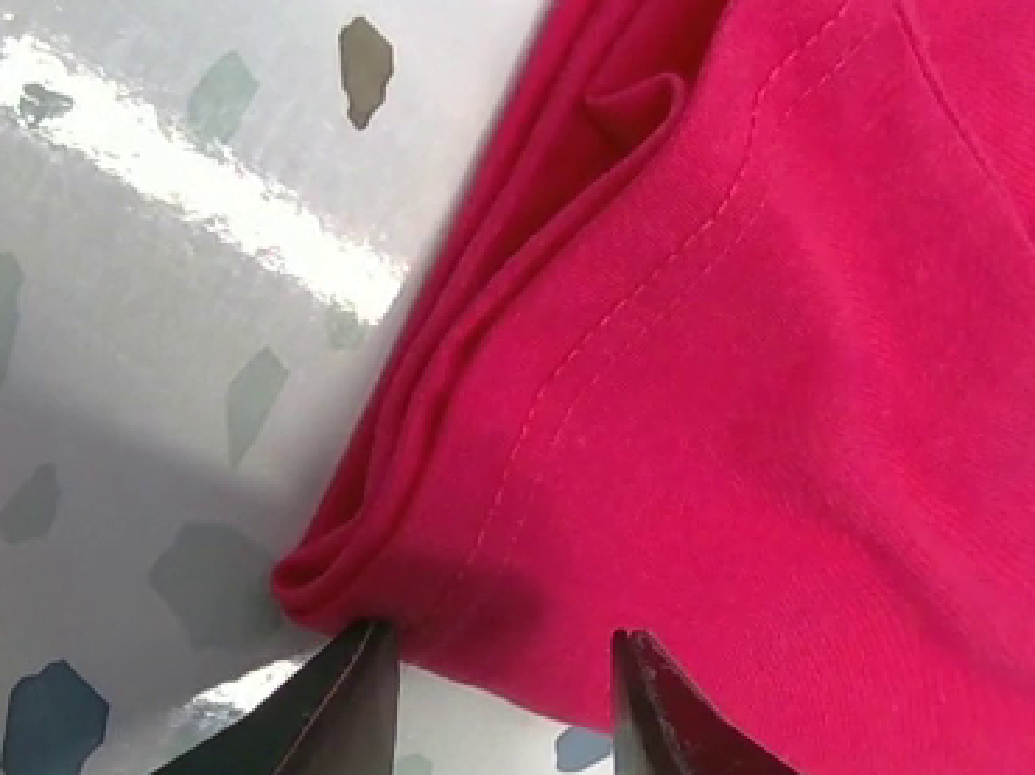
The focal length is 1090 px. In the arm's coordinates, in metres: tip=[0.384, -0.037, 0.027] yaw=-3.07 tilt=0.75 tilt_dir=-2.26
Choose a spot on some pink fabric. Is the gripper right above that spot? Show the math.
Pink fabric: pixel (924, 331)
Spot straight below the gripper: (455, 612)
Gap right in the picture ≈ 0.088 m
Gap up in the picture ≈ 0.034 m
Picture right, in the arm's axes = (cos(yaw), sin(yaw)) = (cos(-3.07), sin(-3.07)) = (-0.997, -0.072)
Picture up, in the arm's axes = (-sin(yaw), cos(yaw)) = (0.072, -0.997)
Move = gap right × picture right + gap up × picture up = 0.088 × (-0.997, -0.072) + 0.034 × (0.072, -0.997) = (-0.085, -0.040) m
Target = tip + move = (0.384, -0.037) + (-0.085, -0.040) = (0.299, -0.077) m
Length of the move = √((-0.085)² + (-0.040)²) = 0.094 m
Lined up (within 0.02 m)? 0.094 ≥ 0.02, so no
